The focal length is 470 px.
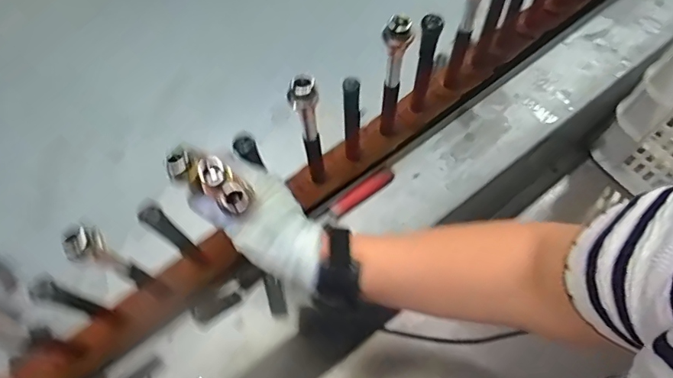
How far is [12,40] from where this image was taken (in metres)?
0.787

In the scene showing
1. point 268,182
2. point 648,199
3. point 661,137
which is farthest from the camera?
point 661,137

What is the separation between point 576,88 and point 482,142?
15.8 centimetres

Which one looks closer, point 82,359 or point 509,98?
point 82,359

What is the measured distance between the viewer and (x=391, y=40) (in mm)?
426

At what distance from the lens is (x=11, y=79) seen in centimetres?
78.8

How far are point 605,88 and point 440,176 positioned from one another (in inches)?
10.64

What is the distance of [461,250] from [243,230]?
18.1 centimetres

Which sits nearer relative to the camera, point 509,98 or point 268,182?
point 268,182

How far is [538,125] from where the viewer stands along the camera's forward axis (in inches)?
23.47

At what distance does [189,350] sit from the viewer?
50.0cm

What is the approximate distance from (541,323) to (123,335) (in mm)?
415

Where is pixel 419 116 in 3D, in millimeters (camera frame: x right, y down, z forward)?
(106, -93, 600)

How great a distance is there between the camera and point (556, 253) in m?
0.357

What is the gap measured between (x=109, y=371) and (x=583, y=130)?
0.739 metres

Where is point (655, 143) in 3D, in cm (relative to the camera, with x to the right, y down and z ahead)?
(44.9, -6.3, 65.7)

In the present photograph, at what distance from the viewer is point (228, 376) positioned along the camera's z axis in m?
0.488

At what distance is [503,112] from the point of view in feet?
1.998

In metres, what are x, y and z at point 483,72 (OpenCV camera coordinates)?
(0.192, -0.153, 0.613)

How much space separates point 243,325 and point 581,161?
0.619 meters

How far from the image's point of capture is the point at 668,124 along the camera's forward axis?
0.618 meters

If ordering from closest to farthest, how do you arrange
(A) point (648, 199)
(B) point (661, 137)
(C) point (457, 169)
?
(A) point (648, 199) → (C) point (457, 169) → (B) point (661, 137)

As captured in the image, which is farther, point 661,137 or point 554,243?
point 661,137
